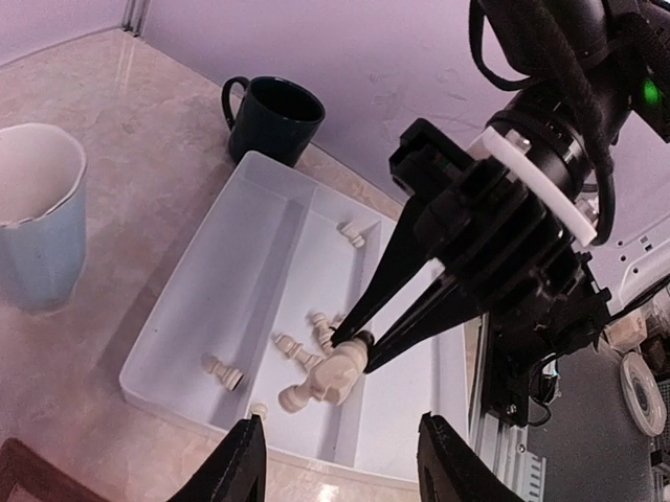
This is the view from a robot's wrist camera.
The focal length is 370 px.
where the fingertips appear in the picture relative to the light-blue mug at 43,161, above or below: Below
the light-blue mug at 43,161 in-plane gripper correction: Left: 18.5 cm, up: 6.0 cm
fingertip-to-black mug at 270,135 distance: 31.8 cm
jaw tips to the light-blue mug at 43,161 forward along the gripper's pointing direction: 12.2 cm
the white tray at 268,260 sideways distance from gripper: Left: 6.1 cm
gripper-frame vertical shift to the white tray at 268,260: Down: 6.7 cm
